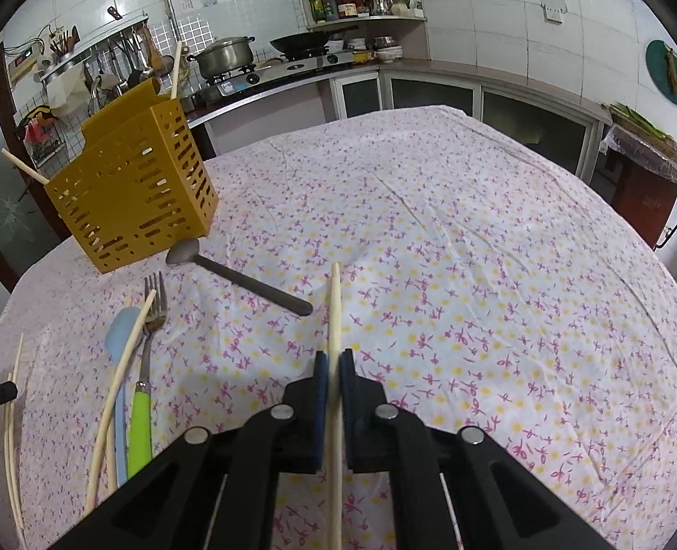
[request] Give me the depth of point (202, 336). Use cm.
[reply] 15.8 cm
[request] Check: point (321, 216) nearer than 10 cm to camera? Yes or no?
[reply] no
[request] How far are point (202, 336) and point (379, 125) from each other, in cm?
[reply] 35.8 cm
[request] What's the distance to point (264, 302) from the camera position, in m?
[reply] 0.170 m
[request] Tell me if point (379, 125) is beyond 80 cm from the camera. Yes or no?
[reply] no
